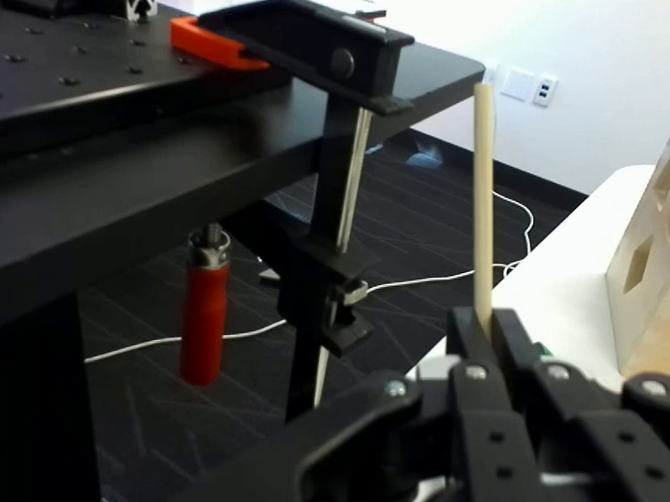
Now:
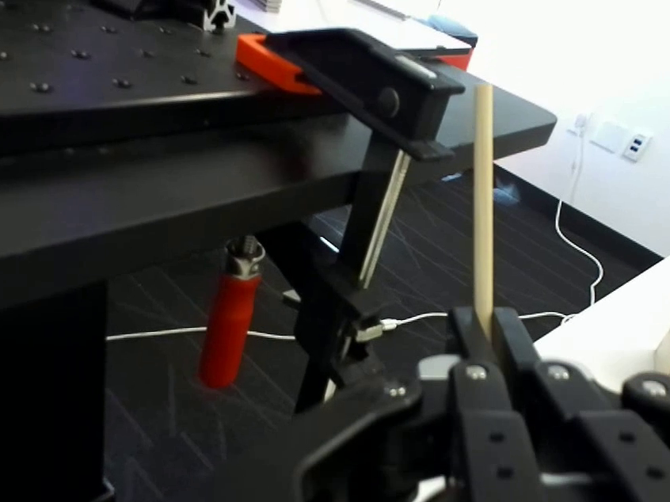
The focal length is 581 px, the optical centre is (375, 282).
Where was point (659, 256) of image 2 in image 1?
[583, 194]
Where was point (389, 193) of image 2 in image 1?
[355, 154]
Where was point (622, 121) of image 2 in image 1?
[527, 69]
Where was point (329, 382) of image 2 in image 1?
[322, 349]
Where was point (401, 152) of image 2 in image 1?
[362, 110]
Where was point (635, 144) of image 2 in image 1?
[543, 89]
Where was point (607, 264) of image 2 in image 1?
[535, 209]
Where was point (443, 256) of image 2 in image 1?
[380, 227]
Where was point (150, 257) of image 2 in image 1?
[143, 248]
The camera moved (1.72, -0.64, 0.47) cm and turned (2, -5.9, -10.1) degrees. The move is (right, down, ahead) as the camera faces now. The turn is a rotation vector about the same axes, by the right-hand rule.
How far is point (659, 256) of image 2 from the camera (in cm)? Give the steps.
In image 1: (583, 194)
Lens distortion: small
With the camera's turn undone = (583, 194) rotated by (-2, 5.9, 10.1) degrees = (663, 256)
Disparity in x = 663 - 659 = 4 px, too small to triangulate
Estimated depth ≈ 280.4 cm
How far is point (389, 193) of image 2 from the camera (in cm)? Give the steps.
In image 1: (355, 154)
Lens distortion: small
With the camera's turn undone = (355, 154) rotated by (-2, 5.9, 10.1) degrees = (435, 178)
Disparity in x = 435 - 389 = 46 px
Pixels from centre = 435 - 375 = 60 px
Depth = (focal length × move right - pixels from centre × move ahead) / disparity = (581 × 1.72 - 60 × 0.47) / 46 = (999.32 - 28.2) / 46 = 971.12 / 46 = 21.1 cm
